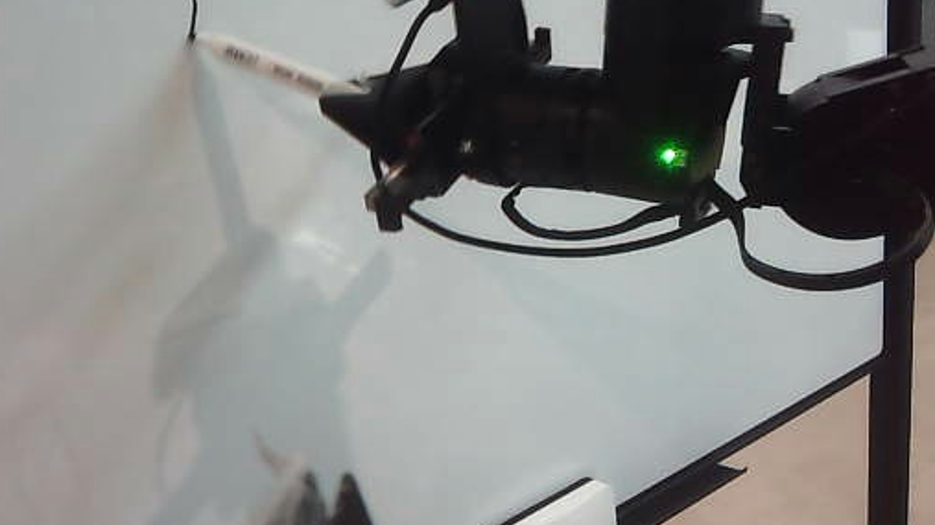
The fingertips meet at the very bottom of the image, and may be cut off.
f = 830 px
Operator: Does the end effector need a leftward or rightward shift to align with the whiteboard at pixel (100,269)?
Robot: left
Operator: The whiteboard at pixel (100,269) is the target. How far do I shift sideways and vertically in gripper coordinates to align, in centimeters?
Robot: 17.6 left; 21.7 down
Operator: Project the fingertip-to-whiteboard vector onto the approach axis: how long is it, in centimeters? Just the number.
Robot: 34.4
